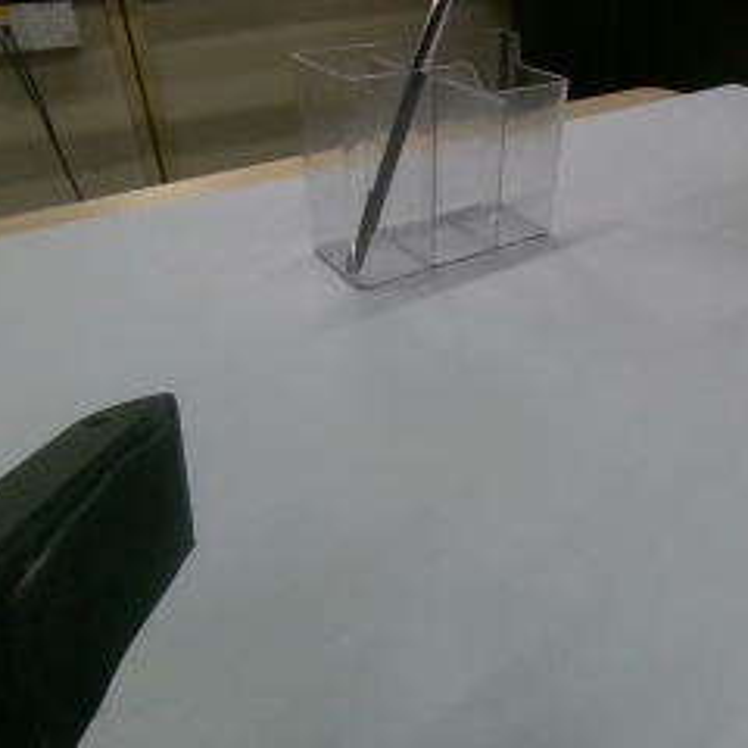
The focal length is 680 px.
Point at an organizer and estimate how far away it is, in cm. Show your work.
Location: (472, 201)
Edge pixels: (308, 171), (559, 146)
Span in pixels = √((559 - 308)² + (171 - 146)²) = 252 px
Real span ≈ 13.1 cm
Depth = focal length × real span / span in pixels = 680 × 13.1 / 252 = 35.3 cm
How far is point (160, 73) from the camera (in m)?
1.355
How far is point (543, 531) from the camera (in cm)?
21.5
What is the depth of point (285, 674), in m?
0.176
